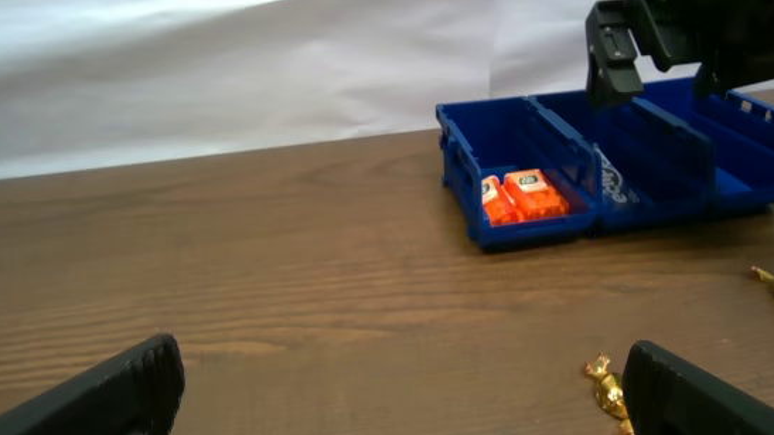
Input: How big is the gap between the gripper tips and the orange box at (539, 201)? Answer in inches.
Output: 12.9
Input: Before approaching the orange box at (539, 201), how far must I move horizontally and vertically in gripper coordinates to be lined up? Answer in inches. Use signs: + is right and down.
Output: 4.3, 4.2
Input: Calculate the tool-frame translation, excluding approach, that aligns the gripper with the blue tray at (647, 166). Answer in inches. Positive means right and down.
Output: 8.9, 3.9
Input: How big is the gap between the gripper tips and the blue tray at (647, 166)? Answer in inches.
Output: 17.1
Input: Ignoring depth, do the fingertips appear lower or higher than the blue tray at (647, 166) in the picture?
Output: lower
